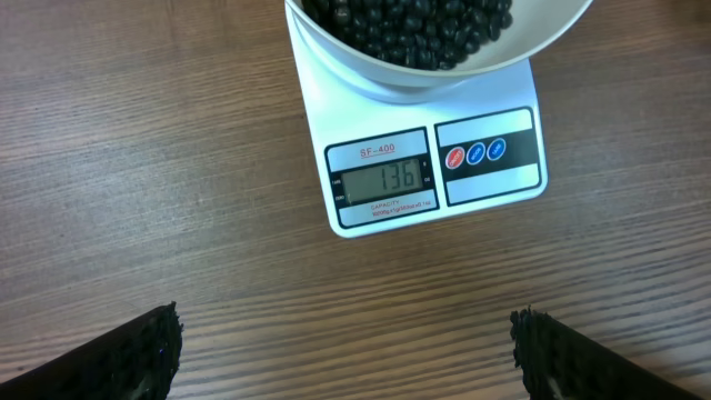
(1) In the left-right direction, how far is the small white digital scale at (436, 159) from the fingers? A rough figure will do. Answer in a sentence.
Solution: The side-to-side move that centers the gripper on the small white digital scale at (436, 159) is 5 centimetres to the right.
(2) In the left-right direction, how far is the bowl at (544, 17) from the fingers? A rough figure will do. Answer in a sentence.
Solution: The side-to-side move that centers the gripper on the bowl at (544, 17) is 10 centimetres to the right.
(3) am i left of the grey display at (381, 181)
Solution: Yes.
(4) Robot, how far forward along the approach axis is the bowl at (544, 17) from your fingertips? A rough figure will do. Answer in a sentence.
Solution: In the gripper's forward direction, the gap from the tips to the bowl at (544, 17) measures 13 centimetres.
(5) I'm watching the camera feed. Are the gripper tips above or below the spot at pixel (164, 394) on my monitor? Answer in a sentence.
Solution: In the photo, the gripper tips are above the spot at pixel (164, 394).
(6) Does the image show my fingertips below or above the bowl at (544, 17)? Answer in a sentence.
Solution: The fingertips appear below the bowl at (544, 17) in the image.
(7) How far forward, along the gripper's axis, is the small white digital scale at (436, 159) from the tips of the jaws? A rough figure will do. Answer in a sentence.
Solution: Counting only the direction the gripper points, the small white digital scale at (436, 159) is ahead of the jaw tips by 15 centimetres.
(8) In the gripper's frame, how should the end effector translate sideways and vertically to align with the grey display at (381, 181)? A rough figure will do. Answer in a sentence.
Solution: The alignment correction needed for the grey display at (381, 181) in the gripper's frame is 2 centimetres to the right and 2 centimetres down.
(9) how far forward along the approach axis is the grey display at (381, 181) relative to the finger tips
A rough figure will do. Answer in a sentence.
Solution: Moving straight along its axis, the tool tip reaches the level of the grey display at (381, 181) after 15 centimetres.
